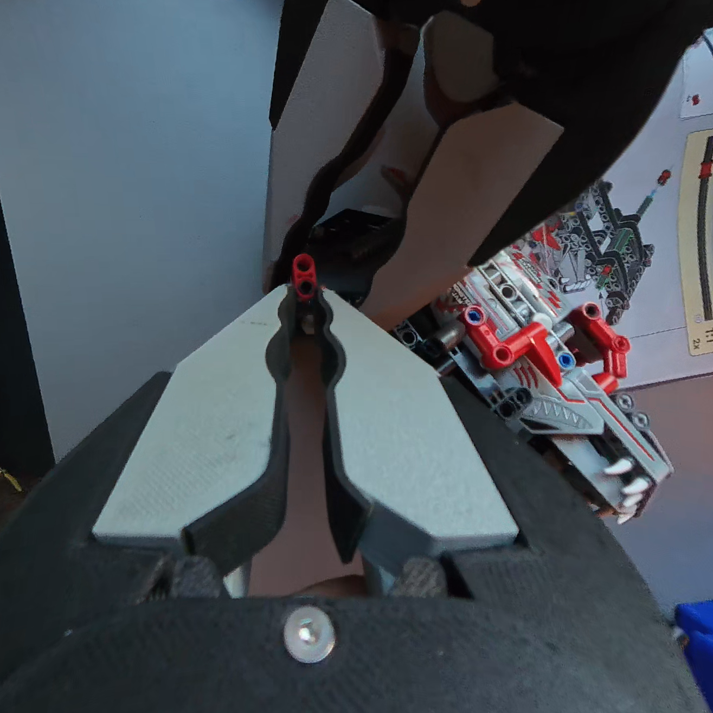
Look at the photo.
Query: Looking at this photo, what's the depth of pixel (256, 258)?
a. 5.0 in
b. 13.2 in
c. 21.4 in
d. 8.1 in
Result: d
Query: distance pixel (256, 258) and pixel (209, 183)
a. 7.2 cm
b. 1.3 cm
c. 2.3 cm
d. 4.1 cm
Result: d
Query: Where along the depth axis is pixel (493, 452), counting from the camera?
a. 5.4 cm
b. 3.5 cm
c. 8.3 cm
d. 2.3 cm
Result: c
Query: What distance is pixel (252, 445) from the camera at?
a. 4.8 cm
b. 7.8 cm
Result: b
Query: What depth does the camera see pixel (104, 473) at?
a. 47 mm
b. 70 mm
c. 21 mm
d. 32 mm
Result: b
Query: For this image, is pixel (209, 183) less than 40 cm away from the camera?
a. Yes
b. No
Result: a
